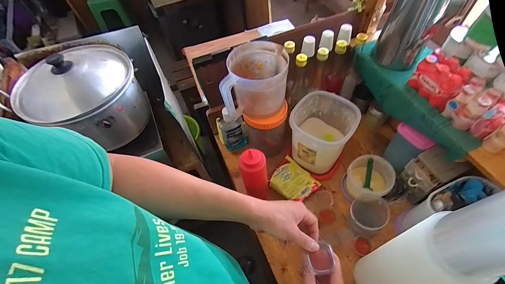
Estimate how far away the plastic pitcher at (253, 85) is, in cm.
60.5
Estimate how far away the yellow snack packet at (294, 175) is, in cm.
71.2
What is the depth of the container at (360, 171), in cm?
66.2
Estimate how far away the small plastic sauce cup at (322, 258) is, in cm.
40.3
